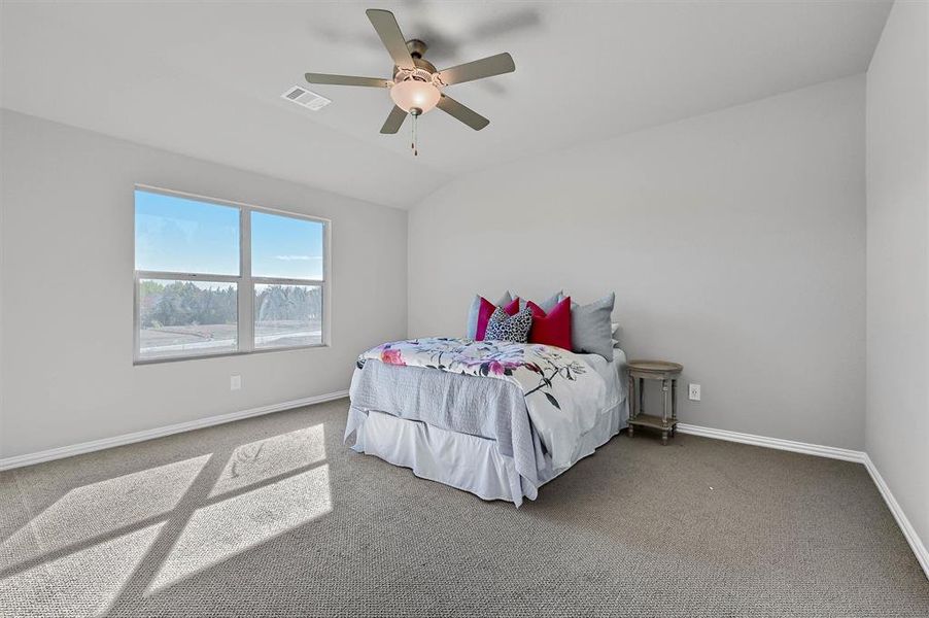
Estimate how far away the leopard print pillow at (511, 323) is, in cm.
331.6
